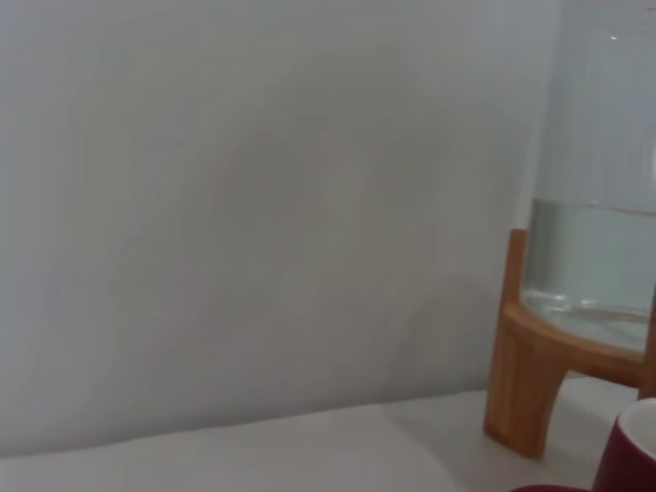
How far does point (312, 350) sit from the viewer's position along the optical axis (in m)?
0.432

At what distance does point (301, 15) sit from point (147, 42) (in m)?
0.092

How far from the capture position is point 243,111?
370 mm

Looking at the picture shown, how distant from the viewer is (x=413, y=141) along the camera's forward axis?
0.430 m

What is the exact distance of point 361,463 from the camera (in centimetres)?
36.9

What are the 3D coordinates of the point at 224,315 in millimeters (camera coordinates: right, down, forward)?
(-61, 42, 398)

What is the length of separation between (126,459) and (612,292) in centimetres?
27.3

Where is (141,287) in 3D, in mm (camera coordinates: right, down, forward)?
(-106, 23, 371)

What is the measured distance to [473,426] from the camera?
1.417 ft

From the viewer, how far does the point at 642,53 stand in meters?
0.342

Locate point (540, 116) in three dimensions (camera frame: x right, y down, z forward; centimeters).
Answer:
(16.4, -9.9, 47.0)

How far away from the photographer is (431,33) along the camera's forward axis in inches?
16.21

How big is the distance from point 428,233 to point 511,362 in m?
0.110

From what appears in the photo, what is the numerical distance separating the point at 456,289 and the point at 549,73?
0.174m

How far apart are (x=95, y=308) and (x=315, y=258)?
0.459ft

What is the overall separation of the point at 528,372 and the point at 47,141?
0.305 metres

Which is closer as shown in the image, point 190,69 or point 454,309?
point 190,69

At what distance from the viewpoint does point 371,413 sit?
44.0 cm

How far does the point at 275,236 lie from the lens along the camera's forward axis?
0.400m
